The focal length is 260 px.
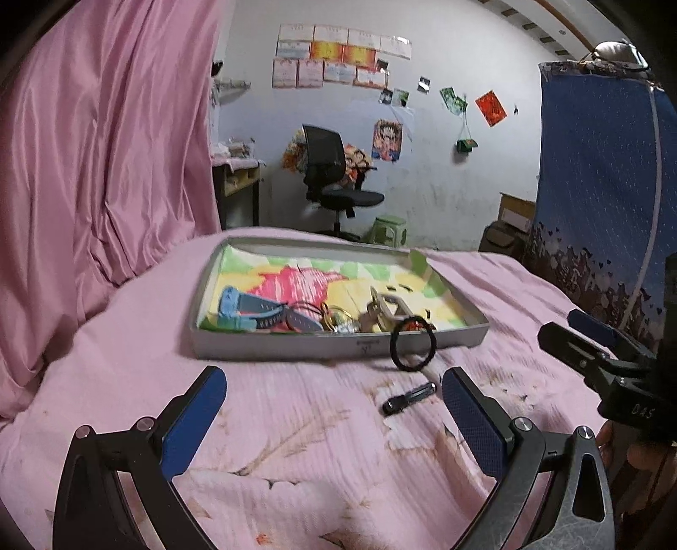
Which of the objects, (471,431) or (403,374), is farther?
(403,374)

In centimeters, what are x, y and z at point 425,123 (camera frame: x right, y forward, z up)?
(79.6, 182.3, 150.5)

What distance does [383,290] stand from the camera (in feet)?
1.279

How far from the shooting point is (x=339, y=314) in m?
0.281

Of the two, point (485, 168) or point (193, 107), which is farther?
point (485, 168)

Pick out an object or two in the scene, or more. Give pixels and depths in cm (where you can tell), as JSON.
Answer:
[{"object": "green stool", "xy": [389, 229], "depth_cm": 200.8}, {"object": "beige hair clip", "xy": [387, 311], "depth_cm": 27.6}, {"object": "pink curtain", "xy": [106, 148]}, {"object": "black hair clip", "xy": [408, 398], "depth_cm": 20.9}, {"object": "black office chair", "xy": [334, 178]}, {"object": "blue printed cloth", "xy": [601, 178]}]

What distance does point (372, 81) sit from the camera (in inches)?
63.44

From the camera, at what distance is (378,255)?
484mm

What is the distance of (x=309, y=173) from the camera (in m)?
1.591

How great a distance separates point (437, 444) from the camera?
16.3 cm

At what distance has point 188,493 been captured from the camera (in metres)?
0.084

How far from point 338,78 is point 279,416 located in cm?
233.0

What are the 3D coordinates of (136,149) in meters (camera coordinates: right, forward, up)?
(-0.684, 0.592, 0.502)

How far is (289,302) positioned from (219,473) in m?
0.231

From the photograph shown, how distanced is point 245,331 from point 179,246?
0.391 meters

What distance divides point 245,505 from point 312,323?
18.6cm

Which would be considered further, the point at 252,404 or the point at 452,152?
the point at 452,152

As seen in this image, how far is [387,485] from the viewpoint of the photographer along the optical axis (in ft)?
0.437
